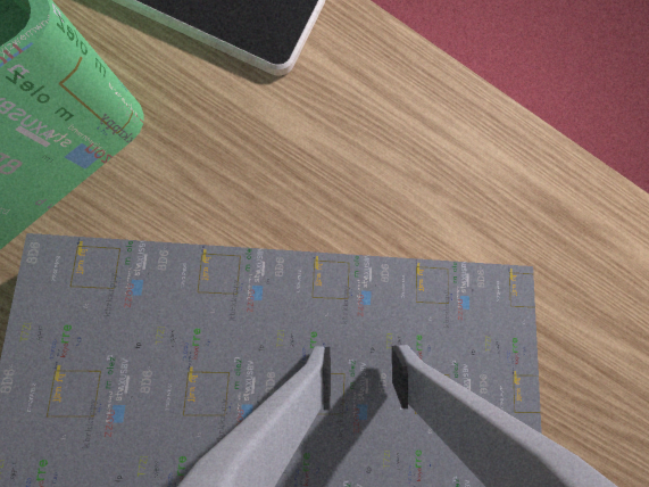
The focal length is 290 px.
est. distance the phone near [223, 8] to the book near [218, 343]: 0.188 metres
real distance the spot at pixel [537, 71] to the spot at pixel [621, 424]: 1.454 metres
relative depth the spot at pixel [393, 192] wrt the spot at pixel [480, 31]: -0.977 metres
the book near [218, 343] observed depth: 0.133 metres
